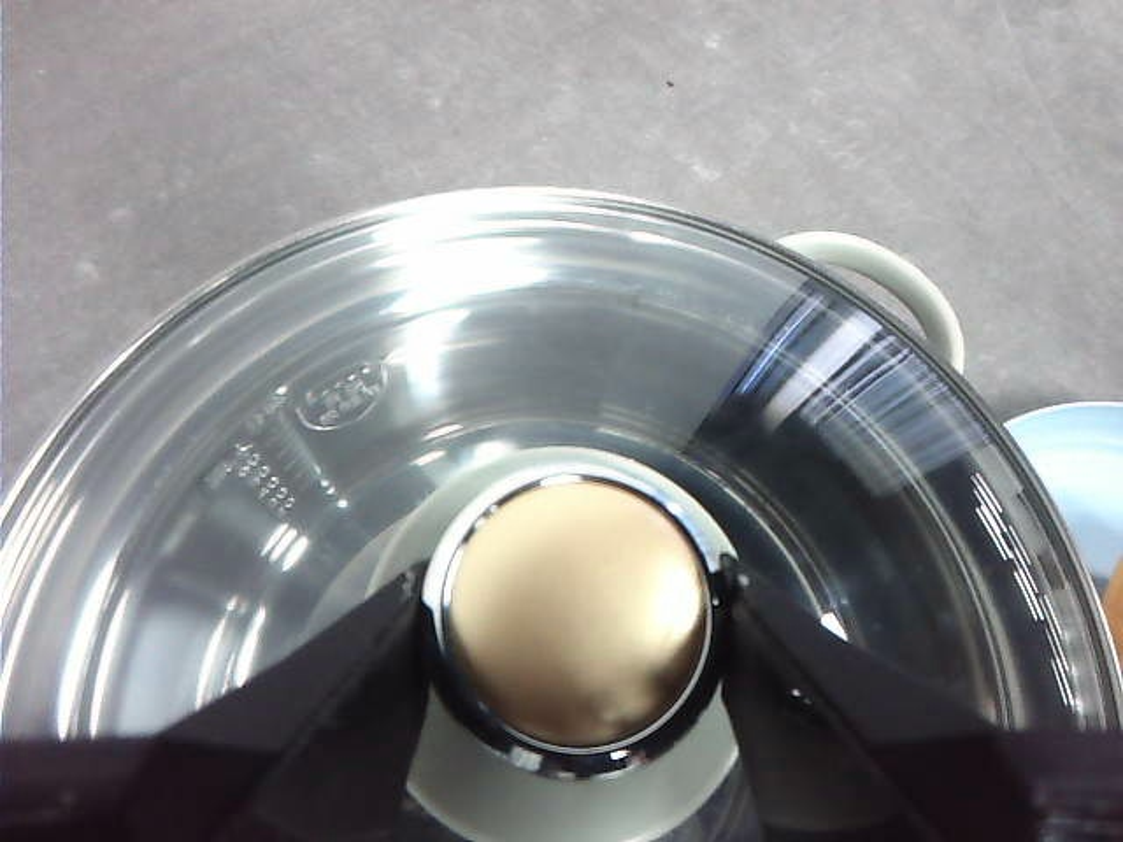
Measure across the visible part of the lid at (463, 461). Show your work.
True span ≈ 22.1 cm
Edges: (33, 466), (1019, 456)
Span in the image = √((1019 - 33)² + (466 - 456)²) = 986 px
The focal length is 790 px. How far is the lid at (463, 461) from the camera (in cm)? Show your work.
Distance from the camera = focal length × true span / span in the image = 790 × 22.1 / 986 = 17.7 cm
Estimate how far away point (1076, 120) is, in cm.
42.9
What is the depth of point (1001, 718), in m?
0.183
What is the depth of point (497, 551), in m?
0.110
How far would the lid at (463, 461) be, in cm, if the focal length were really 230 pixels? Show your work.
Distance from the camera = focal length × true span / span in the image = 230 × 22.1 / 986 = 5.2 cm
